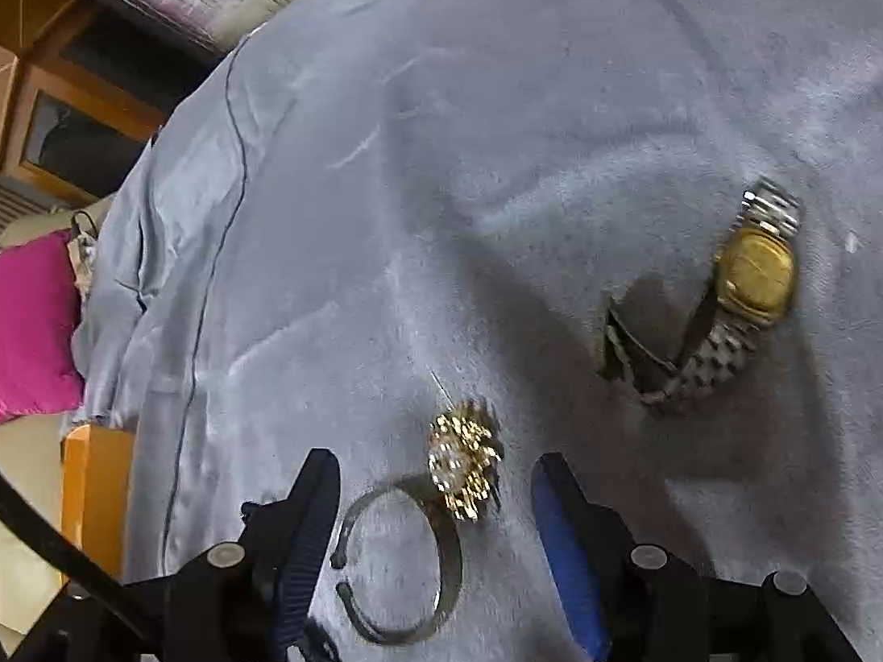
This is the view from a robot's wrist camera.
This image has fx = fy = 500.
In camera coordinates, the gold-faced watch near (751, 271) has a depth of 11.6 centimetres.
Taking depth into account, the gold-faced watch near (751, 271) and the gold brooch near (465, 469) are 10.5 centimetres apart.
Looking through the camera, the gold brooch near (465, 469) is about 15.3 centimetres away.
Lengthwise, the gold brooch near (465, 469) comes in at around 4.1 centimetres.
